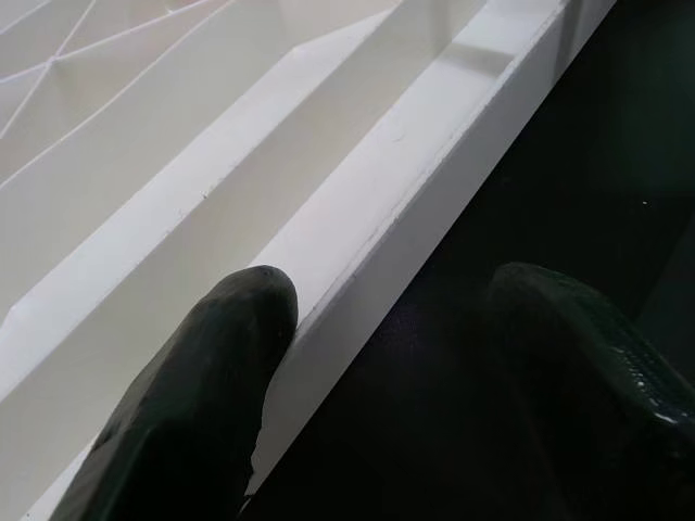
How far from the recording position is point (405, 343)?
0.117 metres

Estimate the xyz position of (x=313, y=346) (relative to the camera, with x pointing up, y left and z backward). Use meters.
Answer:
(-0.019, 0.009, -0.098)

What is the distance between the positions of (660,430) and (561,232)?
0.081m

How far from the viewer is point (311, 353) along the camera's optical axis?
0.323ft

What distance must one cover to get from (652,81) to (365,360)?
135mm

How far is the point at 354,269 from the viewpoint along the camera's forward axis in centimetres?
9.8

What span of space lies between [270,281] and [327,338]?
23 millimetres

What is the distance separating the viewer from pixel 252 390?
0.077 metres

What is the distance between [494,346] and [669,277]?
0.162ft

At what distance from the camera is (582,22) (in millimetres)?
145

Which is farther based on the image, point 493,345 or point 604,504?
point 493,345

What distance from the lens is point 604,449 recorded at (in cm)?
6.2

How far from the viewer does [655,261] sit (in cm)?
11.7

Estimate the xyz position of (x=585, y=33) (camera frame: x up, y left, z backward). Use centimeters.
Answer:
(7.9, -8.0, -15.2)

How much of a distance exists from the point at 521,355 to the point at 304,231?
7.9 centimetres

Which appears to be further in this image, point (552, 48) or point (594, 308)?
point (552, 48)

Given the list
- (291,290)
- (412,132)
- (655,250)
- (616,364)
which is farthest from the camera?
(412,132)

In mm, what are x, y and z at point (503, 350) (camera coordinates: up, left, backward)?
(-18, -31, -92)

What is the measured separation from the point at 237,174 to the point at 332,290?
0.058m

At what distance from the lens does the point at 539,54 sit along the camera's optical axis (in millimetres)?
131

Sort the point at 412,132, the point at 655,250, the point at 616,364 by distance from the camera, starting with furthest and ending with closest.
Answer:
1. the point at 412,132
2. the point at 655,250
3. the point at 616,364

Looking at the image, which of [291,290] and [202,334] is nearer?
[202,334]

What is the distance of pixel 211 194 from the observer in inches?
5.10
